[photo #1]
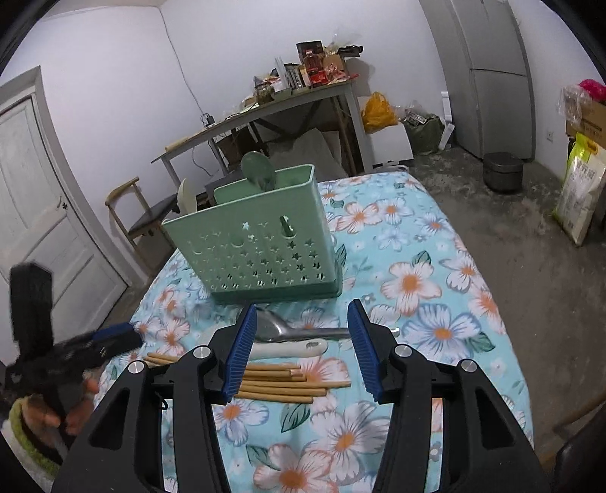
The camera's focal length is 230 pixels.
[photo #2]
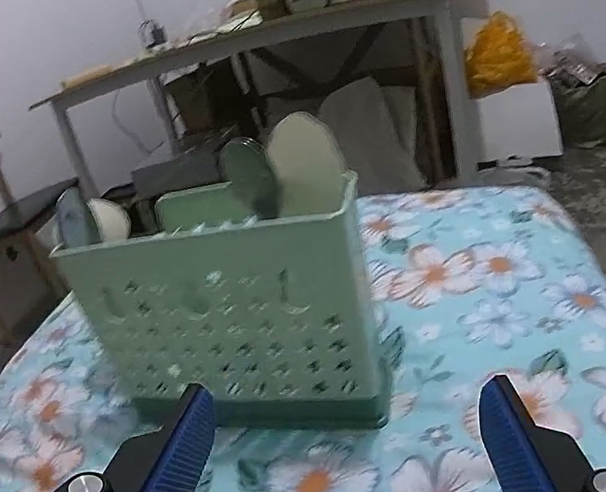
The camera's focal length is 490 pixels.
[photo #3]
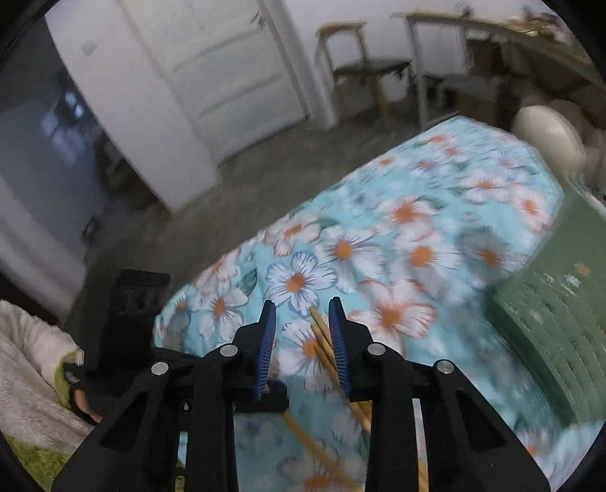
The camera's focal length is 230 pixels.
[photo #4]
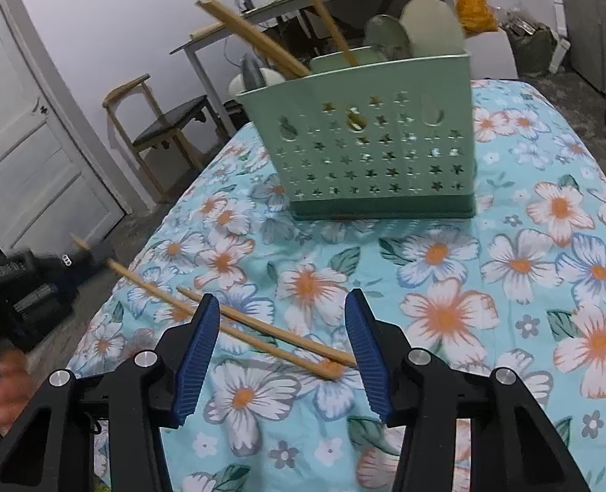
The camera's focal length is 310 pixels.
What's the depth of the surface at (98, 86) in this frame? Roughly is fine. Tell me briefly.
1210 mm from the camera.
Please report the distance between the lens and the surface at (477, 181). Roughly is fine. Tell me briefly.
Around 256 mm.
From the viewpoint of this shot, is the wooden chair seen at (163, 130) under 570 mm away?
No.
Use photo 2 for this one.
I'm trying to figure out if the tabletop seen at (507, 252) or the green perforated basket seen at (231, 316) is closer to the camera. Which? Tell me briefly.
The green perforated basket is closer.
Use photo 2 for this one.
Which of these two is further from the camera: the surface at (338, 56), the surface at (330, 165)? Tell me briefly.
The surface at (338, 56) is further away.
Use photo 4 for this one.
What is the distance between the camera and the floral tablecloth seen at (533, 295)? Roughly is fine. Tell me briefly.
About 169 mm from the camera.
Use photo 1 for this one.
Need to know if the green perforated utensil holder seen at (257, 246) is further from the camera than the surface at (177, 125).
No.
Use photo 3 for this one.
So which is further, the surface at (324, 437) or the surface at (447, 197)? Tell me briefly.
The surface at (447, 197) is the farther one.
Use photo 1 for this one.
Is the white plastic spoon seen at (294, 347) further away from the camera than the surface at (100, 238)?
No.
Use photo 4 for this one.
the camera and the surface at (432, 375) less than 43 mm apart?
No.
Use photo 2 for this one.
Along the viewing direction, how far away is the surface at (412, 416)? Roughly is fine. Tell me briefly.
That's 269 mm.
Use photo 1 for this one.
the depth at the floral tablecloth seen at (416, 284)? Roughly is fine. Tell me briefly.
It's roughly 227 mm from the lens.
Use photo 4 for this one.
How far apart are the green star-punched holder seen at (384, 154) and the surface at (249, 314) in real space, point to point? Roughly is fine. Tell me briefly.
It's about 168 mm.
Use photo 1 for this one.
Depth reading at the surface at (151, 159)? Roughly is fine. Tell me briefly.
The depth is 1581 mm.
